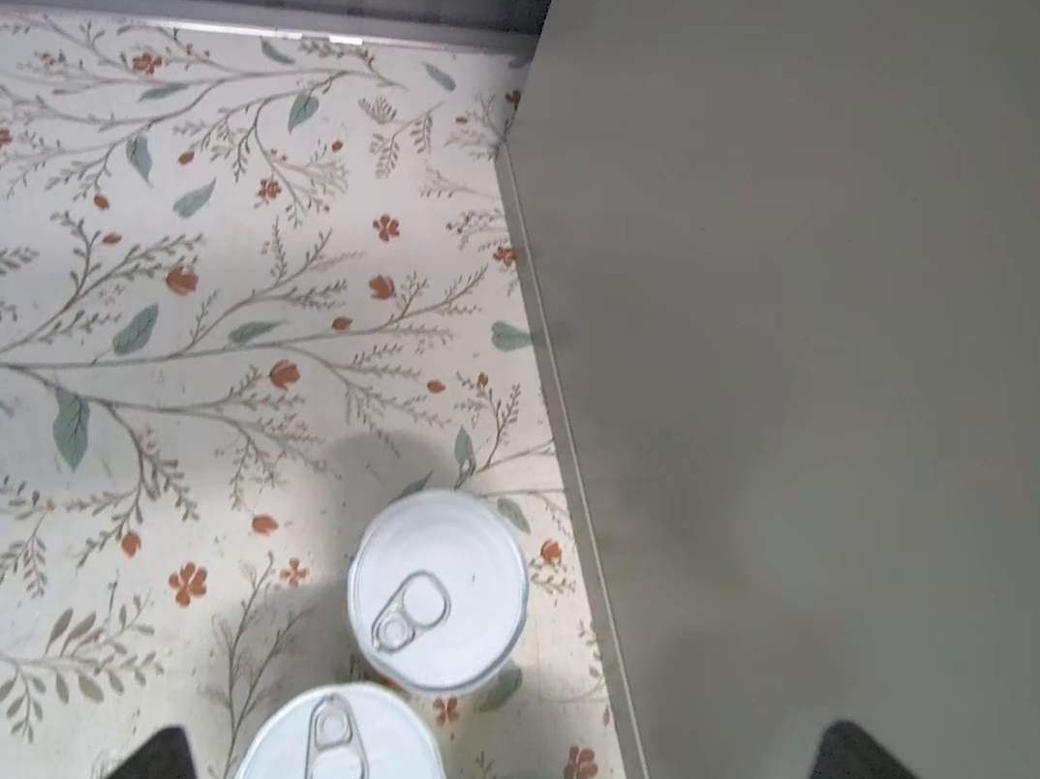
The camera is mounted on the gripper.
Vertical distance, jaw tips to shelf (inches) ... 8.9
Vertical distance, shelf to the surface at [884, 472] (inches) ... 7.7
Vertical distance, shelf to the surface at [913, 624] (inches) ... 7.4
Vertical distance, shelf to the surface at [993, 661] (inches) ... 8.1
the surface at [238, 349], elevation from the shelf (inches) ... 0.0
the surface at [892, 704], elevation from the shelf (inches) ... 6.7
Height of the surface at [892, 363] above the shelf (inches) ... 8.3
